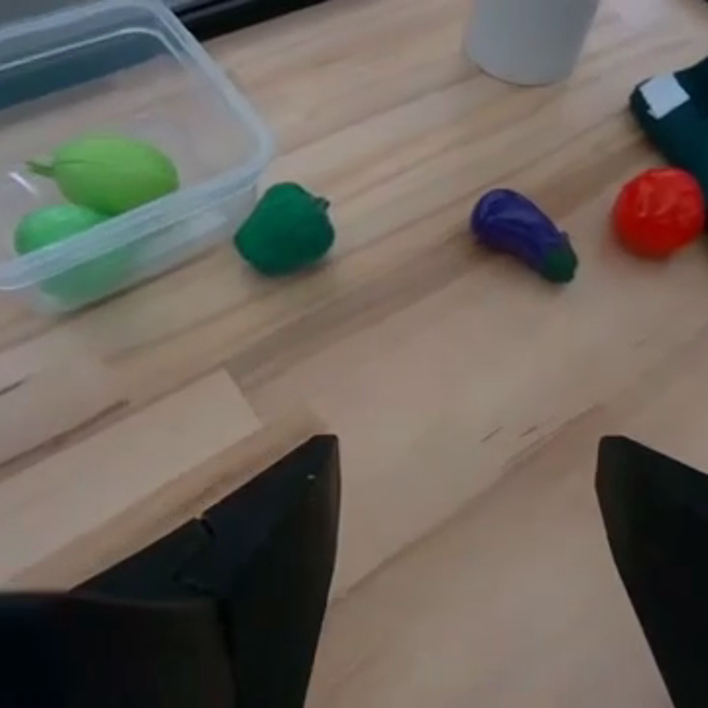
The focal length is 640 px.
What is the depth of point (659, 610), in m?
0.09
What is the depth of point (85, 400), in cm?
33.3
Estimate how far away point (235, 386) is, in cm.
34.6
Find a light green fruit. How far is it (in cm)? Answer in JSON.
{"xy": [115, 174], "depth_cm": 35.0}
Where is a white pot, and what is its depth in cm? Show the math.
Position in the image: (524, 32)
Edges: (467, 43), (583, 43)
Apparent size = 583 - 467 = 116 px
Physical size: about 8.8 cm
Depth = focal length * physical size / apparent size = 640 * 8.8 / 116 = 48.6 cm
